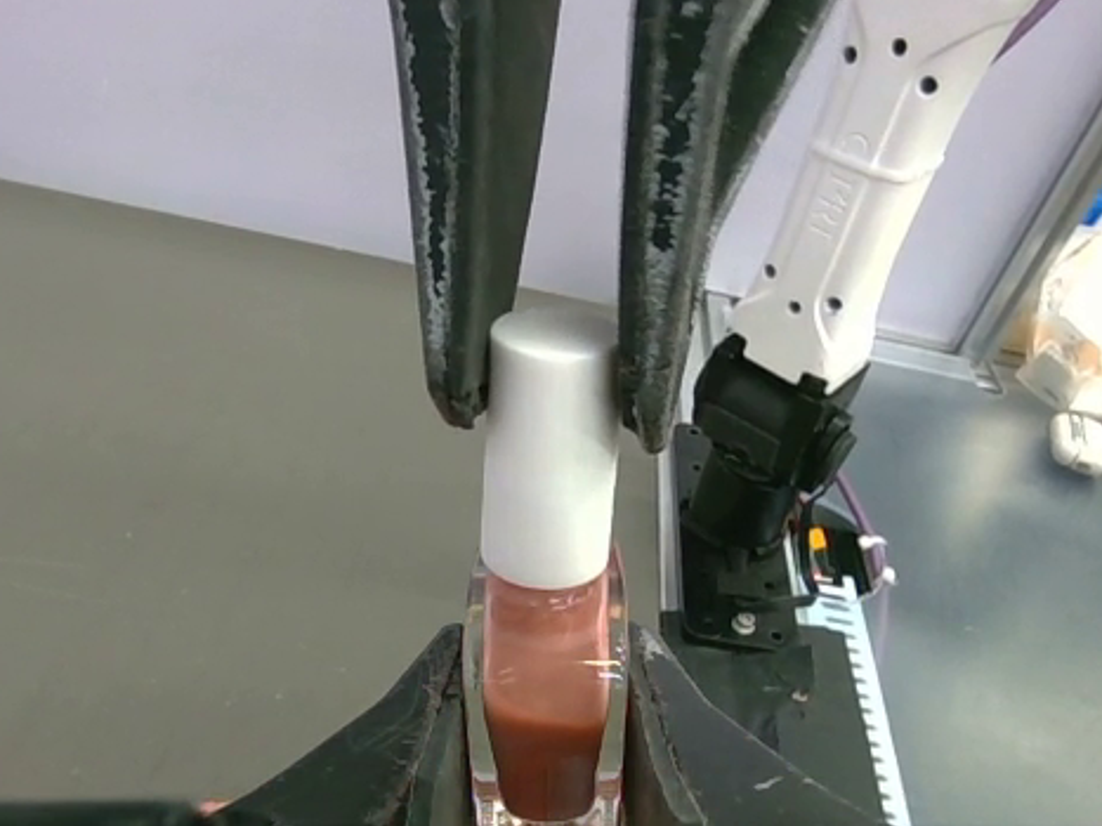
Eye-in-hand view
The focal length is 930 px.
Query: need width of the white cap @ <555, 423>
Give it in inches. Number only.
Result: 0.6
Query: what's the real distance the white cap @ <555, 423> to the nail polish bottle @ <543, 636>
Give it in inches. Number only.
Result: 1.0
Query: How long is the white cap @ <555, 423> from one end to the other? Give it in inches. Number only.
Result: 1.3
